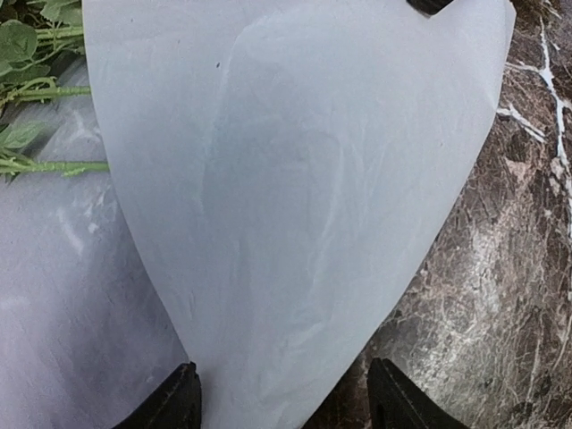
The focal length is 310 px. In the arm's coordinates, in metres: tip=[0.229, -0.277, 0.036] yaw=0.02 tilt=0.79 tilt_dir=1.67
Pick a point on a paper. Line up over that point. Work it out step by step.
Paper: at (313, 179)
Where the gripper would land: (290, 369)
Offset right in the picture ~ 0.013 m
Offset up in the picture ~ 0.081 m
Picture right, in the arm's axes = (cos(yaw), sin(yaw)) = (cos(0.02), sin(0.02)) = (1.000, 0.020)
Picture up, in the arm's axes = (-sin(yaw), cos(yaw)) = (-0.020, 1.000)
Move = offset right * picture right + offset up * picture up = 0.013 * (1.000, 0.020) + 0.081 * (-0.020, 1.000) = (0.011, 0.081) m
Target = tip + move = (0.229, -0.277) + (0.011, 0.081) = (0.240, -0.196) m
Distance to move = sqrt(0.011**2 + 0.081**2) = 0.082 m
Already lined up (within 0.02 m)? 0.082 >= 0.02, so no
